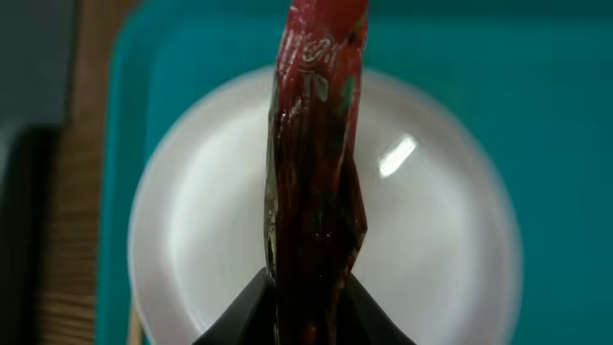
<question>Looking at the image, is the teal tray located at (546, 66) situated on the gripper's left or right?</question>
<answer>right</answer>
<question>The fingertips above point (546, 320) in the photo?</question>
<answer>yes</answer>
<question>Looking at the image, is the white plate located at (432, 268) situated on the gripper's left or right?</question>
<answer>right</answer>
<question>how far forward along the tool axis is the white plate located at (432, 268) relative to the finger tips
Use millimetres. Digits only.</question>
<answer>44</answer>
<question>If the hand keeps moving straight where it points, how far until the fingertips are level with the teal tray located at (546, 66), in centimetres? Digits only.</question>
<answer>8.4</answer>
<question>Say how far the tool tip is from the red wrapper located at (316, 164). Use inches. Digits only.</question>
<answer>1.6</answer>
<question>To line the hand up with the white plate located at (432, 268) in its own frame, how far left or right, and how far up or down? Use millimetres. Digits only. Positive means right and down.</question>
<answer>61, 33</answer>
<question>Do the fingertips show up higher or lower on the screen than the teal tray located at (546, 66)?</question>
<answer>lower</answer>
